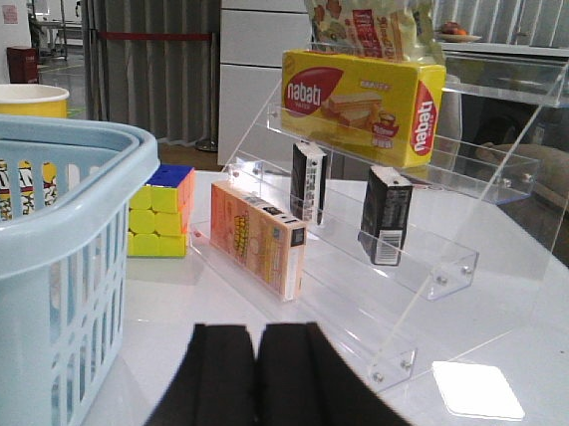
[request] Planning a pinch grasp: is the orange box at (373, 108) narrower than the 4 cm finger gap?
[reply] Nope.
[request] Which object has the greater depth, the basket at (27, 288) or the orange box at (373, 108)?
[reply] The orange box.
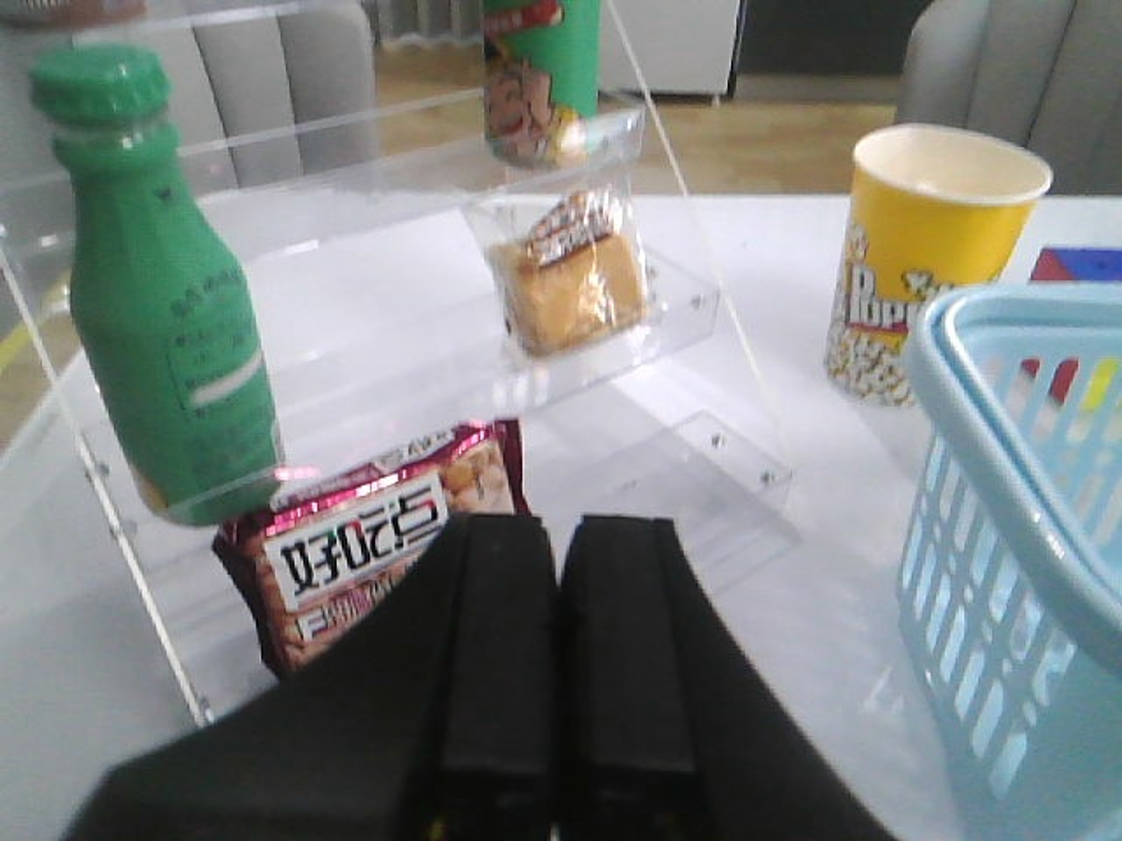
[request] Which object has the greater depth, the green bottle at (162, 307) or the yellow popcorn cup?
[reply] The yellow popcorn cup.
